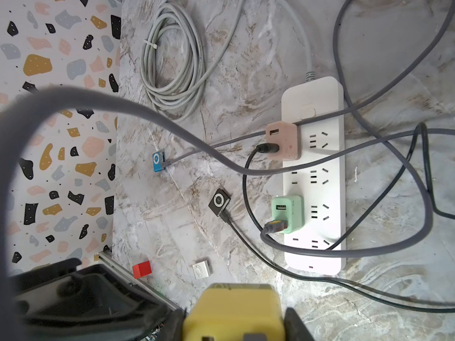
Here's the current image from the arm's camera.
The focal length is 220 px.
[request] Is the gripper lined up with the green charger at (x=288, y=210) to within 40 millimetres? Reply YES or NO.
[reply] NO.
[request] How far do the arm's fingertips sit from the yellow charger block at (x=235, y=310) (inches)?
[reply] ~0.6 inches.
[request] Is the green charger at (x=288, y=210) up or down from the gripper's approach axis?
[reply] Down.
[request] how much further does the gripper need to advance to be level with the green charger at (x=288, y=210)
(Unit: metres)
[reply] ~0.159 metres.
